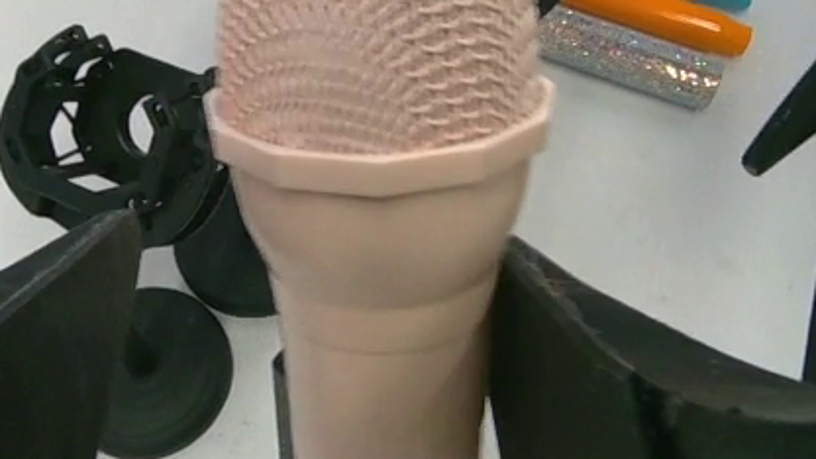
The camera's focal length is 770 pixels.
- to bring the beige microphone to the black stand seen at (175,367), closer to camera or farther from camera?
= farther
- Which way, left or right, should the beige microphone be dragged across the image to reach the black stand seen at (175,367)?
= left
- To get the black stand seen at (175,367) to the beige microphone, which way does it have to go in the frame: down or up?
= up
